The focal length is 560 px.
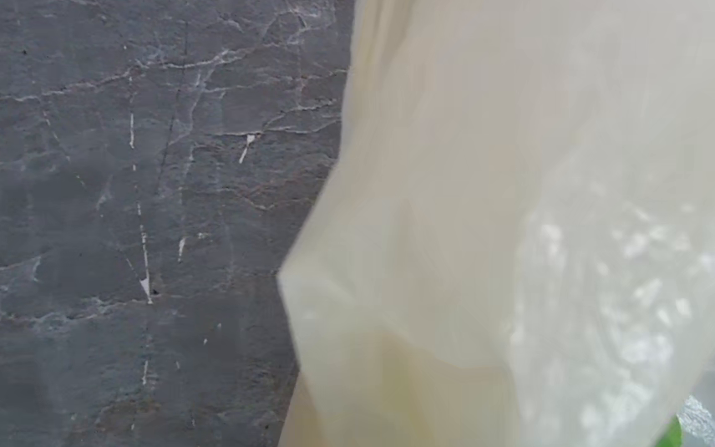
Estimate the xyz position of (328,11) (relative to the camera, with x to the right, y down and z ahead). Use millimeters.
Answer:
(-8, -65, 186)

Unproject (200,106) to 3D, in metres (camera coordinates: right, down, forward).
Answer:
(-0.044, -0.033, 0.179)

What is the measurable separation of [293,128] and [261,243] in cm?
3.4

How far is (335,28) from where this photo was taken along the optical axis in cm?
18.5

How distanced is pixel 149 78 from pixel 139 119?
0.040 feet

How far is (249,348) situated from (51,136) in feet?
0.251

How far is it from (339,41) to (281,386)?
0.099 m

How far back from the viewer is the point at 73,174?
0.572 feet

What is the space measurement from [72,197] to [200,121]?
37 millimetres

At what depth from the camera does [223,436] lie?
0.166m

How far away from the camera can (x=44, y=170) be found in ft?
0.572

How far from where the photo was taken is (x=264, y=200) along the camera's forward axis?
0.176 meters

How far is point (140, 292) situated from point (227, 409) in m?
0.038

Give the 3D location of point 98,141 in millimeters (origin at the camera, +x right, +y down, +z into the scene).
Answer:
(-69, -22, 176)

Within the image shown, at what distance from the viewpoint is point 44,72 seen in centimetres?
17.8

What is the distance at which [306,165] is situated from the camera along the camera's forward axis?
0.178 metres

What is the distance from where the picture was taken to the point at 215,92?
18.0 centimetres

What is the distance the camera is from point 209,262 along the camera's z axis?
17.2 centimetres
